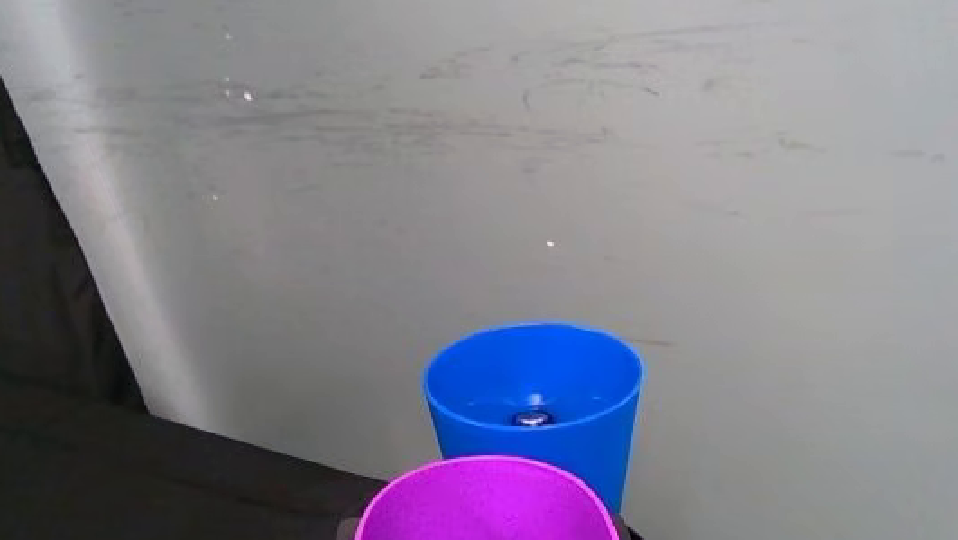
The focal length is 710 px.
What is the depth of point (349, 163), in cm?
71.9
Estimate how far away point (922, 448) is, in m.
0.58
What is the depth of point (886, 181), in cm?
50.3
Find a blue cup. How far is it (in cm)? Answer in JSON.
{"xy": [533, 391], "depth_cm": 23.5}
